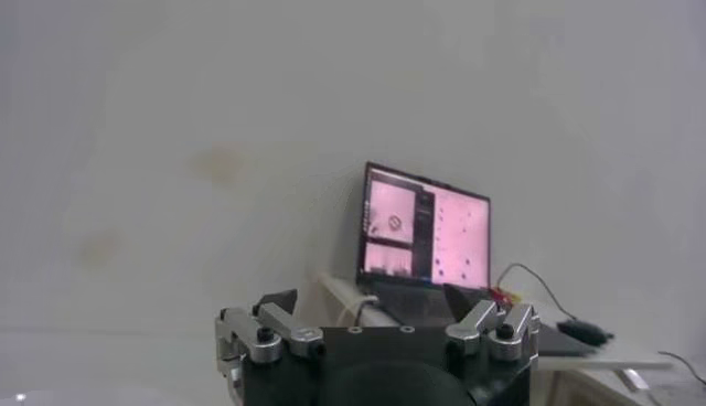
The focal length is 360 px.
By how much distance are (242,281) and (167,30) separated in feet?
1.547

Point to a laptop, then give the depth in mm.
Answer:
[423,238], 806 mm

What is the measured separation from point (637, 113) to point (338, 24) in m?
1.083

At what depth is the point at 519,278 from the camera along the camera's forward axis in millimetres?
1028

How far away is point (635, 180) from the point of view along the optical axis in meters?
1.245

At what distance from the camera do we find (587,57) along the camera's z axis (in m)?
1.064

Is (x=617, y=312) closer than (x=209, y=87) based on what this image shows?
No

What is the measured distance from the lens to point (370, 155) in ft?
2.653

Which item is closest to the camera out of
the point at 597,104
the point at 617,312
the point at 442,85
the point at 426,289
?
the point at 426,289

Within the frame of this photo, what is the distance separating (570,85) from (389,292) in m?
0.849

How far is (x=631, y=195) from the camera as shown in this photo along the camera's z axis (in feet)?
4.074

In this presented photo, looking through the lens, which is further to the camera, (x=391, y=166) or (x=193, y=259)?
(x=391, y=166)

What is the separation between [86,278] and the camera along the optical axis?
1.961 feet

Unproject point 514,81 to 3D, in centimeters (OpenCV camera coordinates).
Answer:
(42.1, -34.0, 95.7)

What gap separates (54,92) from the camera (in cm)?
56.3

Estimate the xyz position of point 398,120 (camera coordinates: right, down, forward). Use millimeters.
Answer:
(98, -203, 830)

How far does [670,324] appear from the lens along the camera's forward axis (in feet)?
4.781

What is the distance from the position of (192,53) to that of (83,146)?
238 millimetres
